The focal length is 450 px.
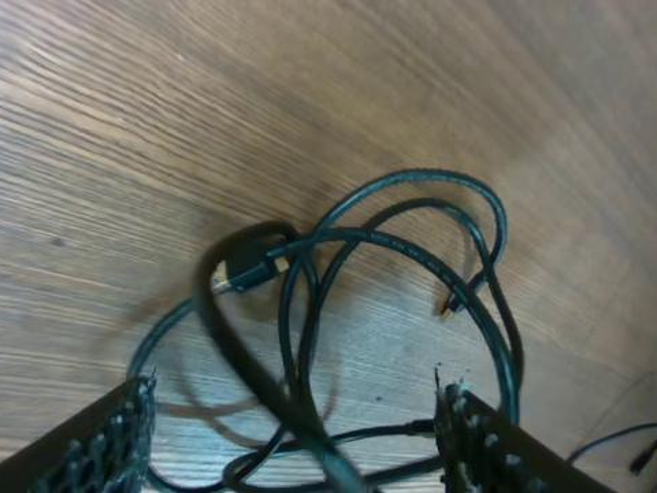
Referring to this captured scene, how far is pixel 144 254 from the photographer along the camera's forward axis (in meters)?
0.183

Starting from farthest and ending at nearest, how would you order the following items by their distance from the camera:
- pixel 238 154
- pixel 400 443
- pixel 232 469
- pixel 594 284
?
1. pixel 594 284
2. pixel 400 443
3. pixel 232 469
4. pixel 238 154

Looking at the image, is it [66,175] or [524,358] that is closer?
[66,175]

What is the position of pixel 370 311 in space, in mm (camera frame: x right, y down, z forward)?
(24, 38, 263)

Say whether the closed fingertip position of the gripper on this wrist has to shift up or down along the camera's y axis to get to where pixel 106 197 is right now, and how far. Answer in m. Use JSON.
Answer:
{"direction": "up", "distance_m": 0.053}

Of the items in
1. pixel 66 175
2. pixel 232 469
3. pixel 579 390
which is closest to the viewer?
pixel 66 175

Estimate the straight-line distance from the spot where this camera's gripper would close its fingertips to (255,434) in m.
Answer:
0.171

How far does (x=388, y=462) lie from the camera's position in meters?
0.322

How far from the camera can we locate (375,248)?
0.250m

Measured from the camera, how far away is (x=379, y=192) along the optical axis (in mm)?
239

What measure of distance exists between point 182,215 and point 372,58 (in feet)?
0.379

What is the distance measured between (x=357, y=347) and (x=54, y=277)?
16.8 centimetres

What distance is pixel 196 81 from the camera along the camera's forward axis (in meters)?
0.172

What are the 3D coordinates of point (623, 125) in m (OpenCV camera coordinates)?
(0.220, -0.091, 0.343)

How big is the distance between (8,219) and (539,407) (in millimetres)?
441

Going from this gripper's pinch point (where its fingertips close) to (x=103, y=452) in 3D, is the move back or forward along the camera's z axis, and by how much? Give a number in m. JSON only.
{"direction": "back", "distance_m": 0.025}

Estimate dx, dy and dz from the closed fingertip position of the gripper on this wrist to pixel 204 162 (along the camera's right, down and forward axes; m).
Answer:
(-0.046, -0.069, 0.089)

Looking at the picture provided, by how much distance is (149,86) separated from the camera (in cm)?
16.4

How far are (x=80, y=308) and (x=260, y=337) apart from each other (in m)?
0.087

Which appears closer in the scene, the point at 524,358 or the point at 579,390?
the point at 524,358

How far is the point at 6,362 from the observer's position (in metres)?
0.166

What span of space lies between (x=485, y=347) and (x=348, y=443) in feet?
0.416

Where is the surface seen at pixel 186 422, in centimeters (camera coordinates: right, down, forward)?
(-7.2, 8.9, 22.0)

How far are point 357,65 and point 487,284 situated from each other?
18.0 cm

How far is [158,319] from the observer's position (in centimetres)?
19.5

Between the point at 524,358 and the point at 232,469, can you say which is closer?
the point at 232,469

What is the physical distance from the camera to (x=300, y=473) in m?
0.276
